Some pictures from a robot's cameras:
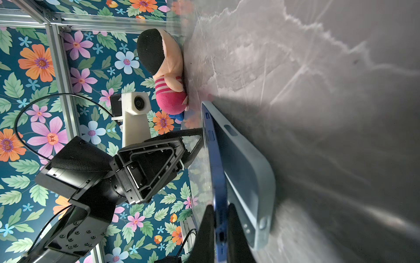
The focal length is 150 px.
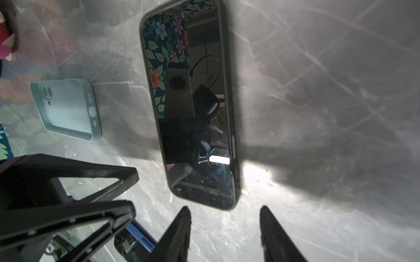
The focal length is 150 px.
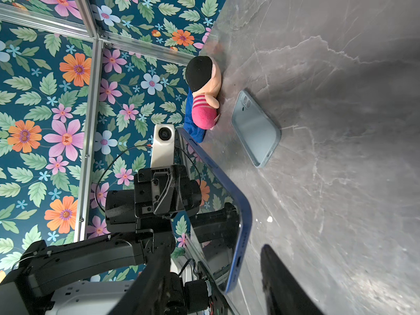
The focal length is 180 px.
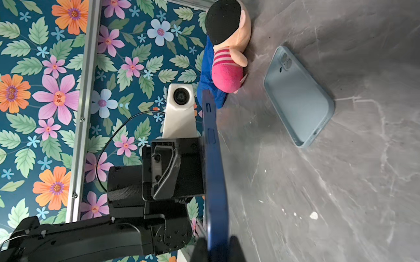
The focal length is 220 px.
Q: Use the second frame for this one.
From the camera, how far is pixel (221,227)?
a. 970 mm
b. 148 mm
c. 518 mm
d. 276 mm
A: b.
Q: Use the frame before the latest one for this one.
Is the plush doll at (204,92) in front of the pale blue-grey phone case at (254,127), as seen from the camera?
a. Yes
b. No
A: b.
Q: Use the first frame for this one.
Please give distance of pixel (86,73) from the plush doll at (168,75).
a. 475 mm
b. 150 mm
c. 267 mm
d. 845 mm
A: a.
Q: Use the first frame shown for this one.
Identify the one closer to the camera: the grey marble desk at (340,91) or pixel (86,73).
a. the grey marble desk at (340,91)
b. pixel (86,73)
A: a.
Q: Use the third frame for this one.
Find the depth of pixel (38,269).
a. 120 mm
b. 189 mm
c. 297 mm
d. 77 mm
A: c.
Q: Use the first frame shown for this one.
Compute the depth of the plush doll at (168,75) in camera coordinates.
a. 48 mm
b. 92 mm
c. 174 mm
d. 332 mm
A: d.
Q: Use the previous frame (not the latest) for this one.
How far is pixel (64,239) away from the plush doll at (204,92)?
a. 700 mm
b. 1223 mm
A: a.
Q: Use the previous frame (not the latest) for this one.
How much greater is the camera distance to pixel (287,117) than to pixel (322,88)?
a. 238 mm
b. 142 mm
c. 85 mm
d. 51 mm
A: d.
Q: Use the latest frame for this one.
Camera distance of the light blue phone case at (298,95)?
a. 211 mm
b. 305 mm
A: b.
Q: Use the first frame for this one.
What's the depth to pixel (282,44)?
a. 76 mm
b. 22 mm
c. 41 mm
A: a.
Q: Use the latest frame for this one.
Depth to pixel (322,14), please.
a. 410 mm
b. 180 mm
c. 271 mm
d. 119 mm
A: c.
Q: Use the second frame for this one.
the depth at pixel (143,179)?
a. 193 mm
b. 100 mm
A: a.
